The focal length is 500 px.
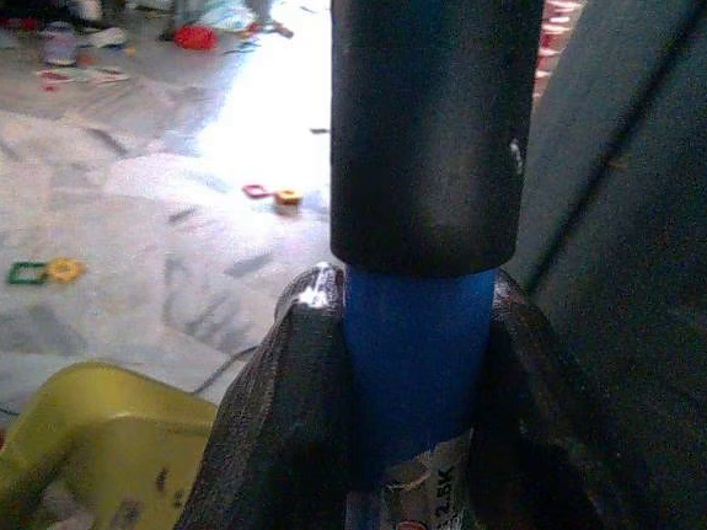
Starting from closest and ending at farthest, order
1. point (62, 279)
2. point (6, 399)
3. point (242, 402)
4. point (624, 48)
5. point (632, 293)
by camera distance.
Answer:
point (242, 402), point (624, 48), point (632, 293), point (6, 399), point (62, 279)

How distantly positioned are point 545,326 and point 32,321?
1.24 metres

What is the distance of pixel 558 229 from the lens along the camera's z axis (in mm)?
582

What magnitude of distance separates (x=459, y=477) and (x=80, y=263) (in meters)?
1.36

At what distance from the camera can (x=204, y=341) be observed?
1153 millimetres

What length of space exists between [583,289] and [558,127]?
0.20 metres

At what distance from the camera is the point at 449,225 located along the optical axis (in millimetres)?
60

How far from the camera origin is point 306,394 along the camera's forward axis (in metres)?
0.06

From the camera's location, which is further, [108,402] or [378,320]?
[108,402]

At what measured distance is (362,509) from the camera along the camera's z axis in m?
0.08

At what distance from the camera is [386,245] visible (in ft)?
0.20

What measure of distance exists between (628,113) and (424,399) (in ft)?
1.75

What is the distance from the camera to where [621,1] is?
439mm

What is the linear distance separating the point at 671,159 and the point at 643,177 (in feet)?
0.10

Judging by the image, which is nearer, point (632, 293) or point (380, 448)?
point (380, 448)

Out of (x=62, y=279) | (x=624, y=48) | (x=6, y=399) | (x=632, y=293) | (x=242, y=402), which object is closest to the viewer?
(x=242, y=402)

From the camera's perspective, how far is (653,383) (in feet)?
1.88

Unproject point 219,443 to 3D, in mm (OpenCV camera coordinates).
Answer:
(-16, 22, 62)

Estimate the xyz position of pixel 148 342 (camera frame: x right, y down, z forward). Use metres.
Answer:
(-0.456, 0.171, 1.110)

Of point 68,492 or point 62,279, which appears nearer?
point 68,492

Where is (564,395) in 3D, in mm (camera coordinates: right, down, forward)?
(26, 16, 62)

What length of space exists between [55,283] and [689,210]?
1.24 metres

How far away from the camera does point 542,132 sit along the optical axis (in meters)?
0.51
